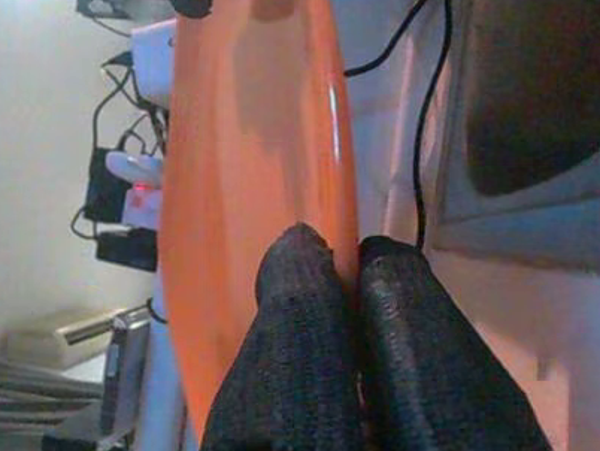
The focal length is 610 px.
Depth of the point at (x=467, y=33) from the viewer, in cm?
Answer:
48.1
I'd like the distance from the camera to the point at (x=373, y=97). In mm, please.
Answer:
564
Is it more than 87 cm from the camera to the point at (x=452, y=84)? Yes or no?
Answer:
no
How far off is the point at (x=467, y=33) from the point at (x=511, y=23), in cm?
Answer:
3.3
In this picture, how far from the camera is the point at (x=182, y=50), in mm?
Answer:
257
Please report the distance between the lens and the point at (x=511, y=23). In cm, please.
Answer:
46.6
